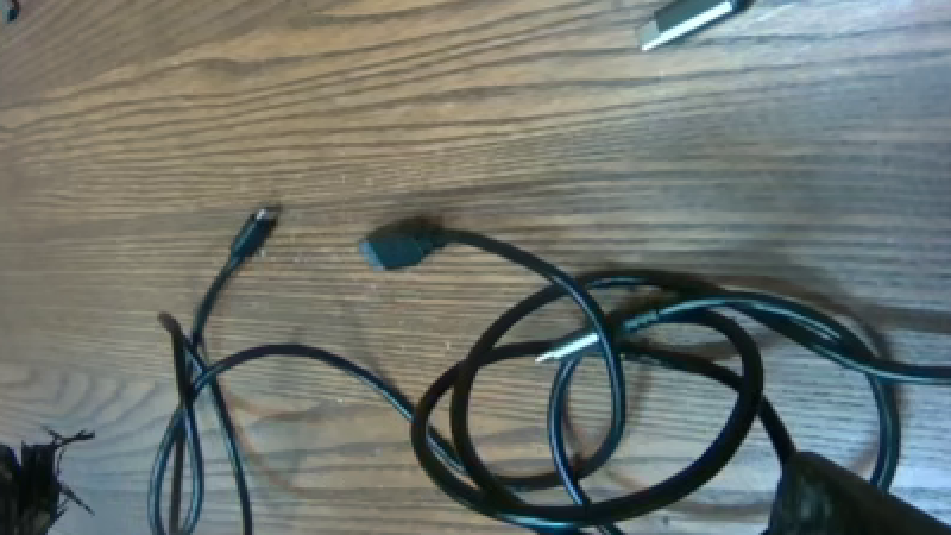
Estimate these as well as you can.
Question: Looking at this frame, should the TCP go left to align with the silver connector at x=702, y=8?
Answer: nope

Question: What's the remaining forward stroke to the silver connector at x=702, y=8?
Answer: 147 millimetres

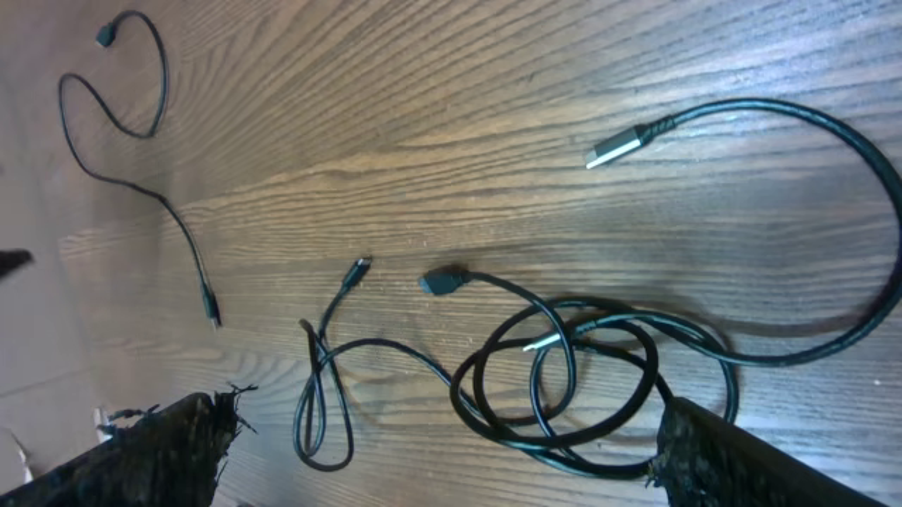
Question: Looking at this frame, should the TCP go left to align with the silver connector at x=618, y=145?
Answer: nope

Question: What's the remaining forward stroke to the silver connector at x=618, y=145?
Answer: 149 millimetres

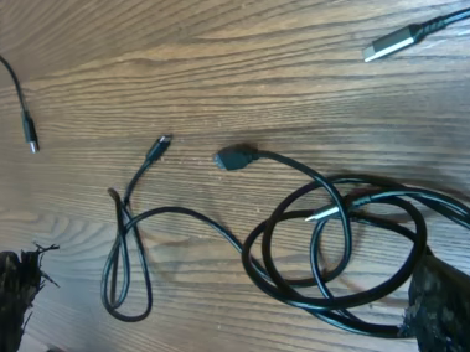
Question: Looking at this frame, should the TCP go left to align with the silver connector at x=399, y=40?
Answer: nope

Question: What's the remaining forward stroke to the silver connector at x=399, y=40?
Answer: 144 millimetres

